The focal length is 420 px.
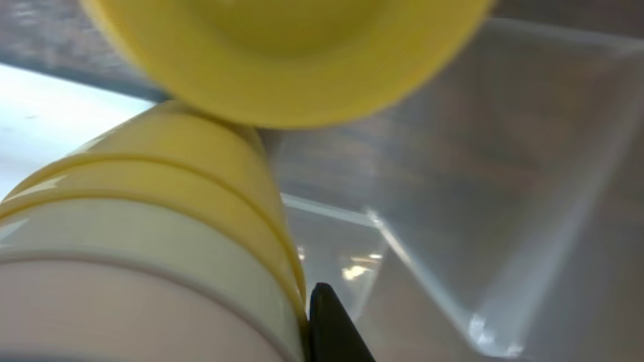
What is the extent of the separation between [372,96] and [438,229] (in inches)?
4.60

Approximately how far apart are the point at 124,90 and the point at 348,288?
5.91 inches

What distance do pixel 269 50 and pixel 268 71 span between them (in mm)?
15

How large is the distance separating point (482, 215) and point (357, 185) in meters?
0.07

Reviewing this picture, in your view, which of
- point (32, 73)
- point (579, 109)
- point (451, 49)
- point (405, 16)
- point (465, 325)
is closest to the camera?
point (451, 49)

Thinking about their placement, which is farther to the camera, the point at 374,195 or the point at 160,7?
the point at 374,195

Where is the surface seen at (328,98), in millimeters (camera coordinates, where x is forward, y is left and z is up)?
(132, -2, 26)

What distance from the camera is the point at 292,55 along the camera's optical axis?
16.1 cm

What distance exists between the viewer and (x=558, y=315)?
0.25 meters

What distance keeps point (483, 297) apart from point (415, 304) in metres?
0.04

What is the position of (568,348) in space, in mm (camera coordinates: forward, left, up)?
(259, -143, -98)

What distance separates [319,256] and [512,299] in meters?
0.11

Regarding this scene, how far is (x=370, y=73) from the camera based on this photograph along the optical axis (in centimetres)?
13.7

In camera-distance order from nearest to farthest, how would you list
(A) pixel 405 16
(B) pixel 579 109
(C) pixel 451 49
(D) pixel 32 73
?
1. (C) pixel 451 49
2. (A) pixel 405 16
3. (D) pixel 32 73
4. (B) pixel 579 109

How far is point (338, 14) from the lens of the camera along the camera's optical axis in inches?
6.41

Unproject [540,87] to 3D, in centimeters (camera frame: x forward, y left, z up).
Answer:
(20.1, -10.1, 4.4)

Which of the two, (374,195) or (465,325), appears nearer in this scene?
(374,195)

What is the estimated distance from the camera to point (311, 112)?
4.95 inches

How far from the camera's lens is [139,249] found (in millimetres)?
63

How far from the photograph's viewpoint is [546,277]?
24.0 centimetres

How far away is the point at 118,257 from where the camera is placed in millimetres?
60

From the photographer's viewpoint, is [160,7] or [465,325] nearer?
[160,7]

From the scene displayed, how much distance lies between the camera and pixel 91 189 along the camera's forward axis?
0.08 metres
